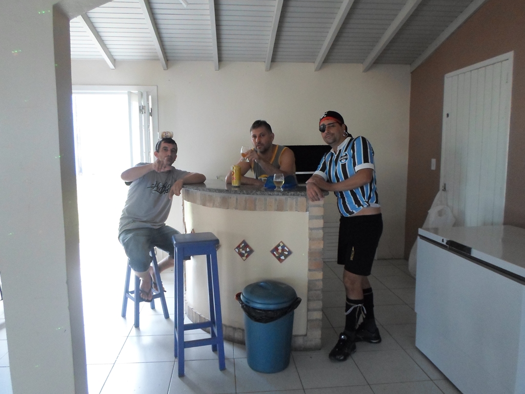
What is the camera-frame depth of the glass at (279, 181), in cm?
266.7
